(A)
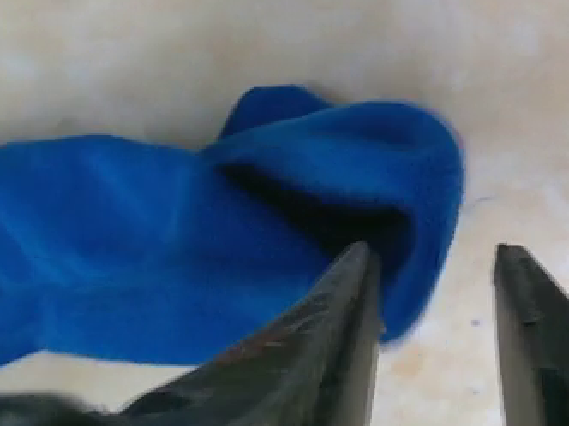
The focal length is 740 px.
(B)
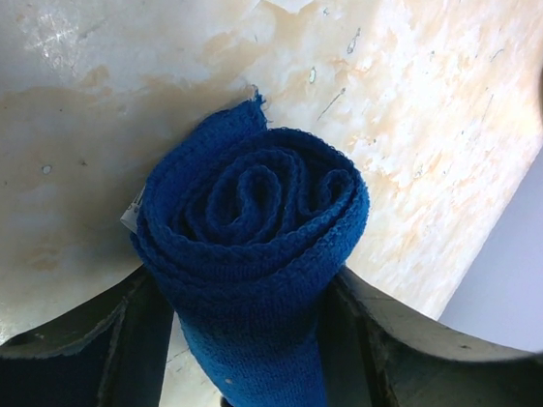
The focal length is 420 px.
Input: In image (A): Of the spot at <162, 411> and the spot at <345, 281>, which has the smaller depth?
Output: the spot at <162, 411>
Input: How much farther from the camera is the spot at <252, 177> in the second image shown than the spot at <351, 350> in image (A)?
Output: 3 centimetres
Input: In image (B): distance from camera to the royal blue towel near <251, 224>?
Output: 12 centimetres
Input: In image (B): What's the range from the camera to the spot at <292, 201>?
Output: 12 centimetres
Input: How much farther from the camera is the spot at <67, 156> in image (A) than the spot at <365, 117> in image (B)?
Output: 15 centimetres
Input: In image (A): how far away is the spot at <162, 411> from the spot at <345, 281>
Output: 5 centimetres
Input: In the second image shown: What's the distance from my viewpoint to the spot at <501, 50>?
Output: 31 centimetres
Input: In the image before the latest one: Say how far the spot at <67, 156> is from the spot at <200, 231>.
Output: 7 centimetres
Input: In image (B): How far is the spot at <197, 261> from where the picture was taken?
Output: 11 centimetres
